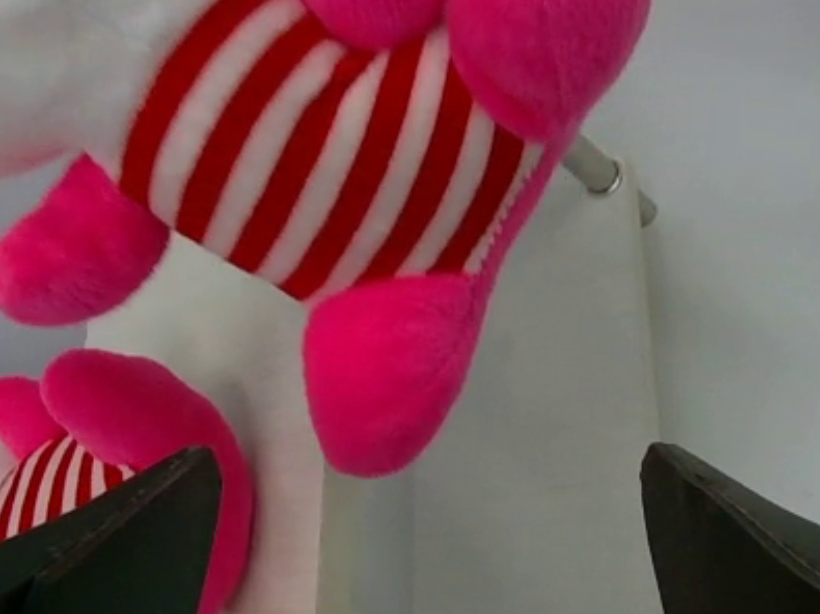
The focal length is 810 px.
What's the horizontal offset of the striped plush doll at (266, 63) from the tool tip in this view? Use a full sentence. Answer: Laterally, the striped plush doll at (266, 63) lies away from the gripper tips by 29 millimetres to the left.
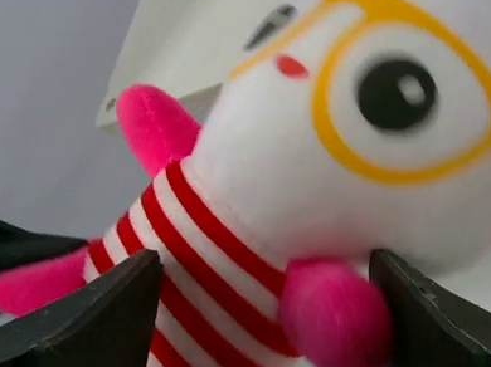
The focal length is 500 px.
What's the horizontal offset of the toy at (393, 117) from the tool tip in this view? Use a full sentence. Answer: Laterally, the toy at (393, 117) lies away from the gripper tips by 36 millimetres to the right.
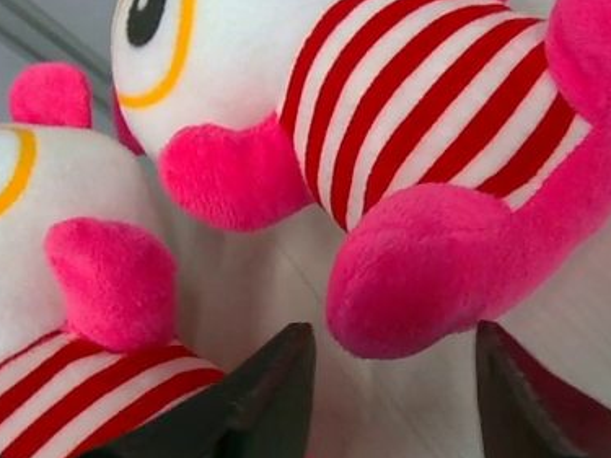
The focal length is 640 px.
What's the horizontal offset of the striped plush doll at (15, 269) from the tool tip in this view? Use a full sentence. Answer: Laterally, the striped plush doll at (15, 269) lies away from the gripper tips by 101 millimetres to the left.
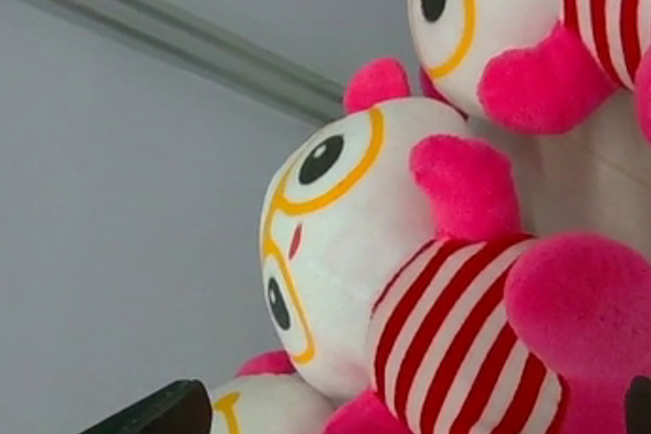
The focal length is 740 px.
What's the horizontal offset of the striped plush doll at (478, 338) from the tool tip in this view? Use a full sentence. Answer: Laterally, the striped plush doll at (478, 338) lies away from the gripper tips by 19 millimetres to the right.
